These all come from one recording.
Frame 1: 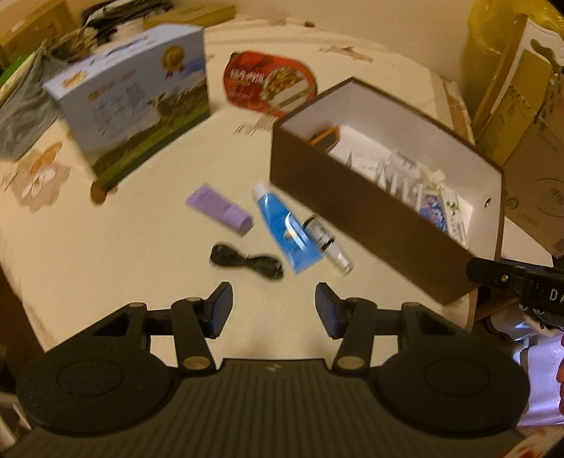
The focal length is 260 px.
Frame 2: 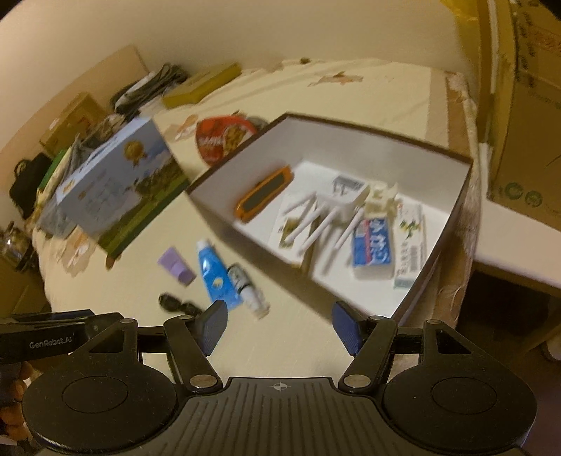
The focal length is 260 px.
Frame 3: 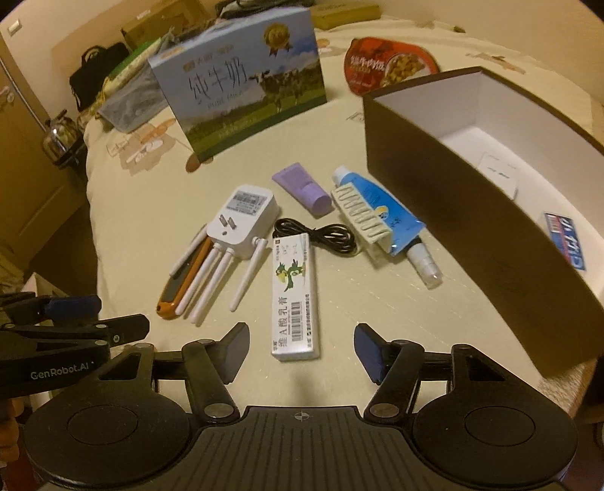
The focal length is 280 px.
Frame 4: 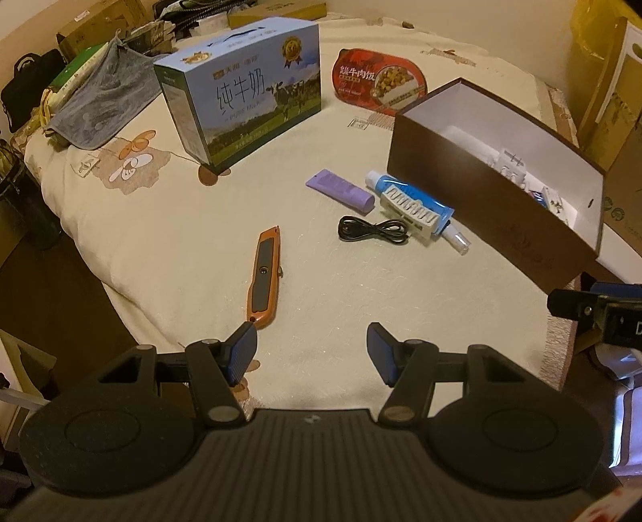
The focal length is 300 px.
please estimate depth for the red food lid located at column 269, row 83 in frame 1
Judging by eye, the red food lid located at column 269, row 83 in frame 1 is 48.0 cm from the camera.

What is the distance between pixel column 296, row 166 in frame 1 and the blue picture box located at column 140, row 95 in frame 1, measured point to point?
The blue picture box located at column 140, row 95 in frame 1 lies at a distance from pixel column 296, row 166 in frame 1 of about 27.2 cm.

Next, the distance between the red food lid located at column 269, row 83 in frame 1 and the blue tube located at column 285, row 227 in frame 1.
The direct distance between the red food lid located at column 269, row 83 in frame 1 and the blue tube located at column 285, row 227 in frame 1 works out to 31.5 cm.

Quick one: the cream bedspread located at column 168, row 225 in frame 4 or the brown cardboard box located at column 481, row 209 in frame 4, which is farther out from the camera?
Comparing the cream bedspread located at column 168, row 225 in frame 4 and the brown cardboard box located at column 481, row 209 in frame 4, the more distant object is the cream bedspread.

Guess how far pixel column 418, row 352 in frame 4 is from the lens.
Pixel column 418, row 352 in frame 4 appears at a camera distance of 9.5 cm.

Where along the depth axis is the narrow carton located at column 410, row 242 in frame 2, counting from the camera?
The narrow carton located at column 410, row 242 in frame 2 has a depth from the camera of 31.5 cm.

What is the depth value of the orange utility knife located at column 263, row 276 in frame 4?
The distance from the camera to the orange utility knife located at column 263, row 276 in frame 4 is 36.0 cm.

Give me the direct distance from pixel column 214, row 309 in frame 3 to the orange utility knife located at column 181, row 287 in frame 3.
Measured in 3D, the distance from pixel column 214, row 309 in frame 3 to the orange utility knife located at column 181, row 287 in frame 3 is 4.7 cm.

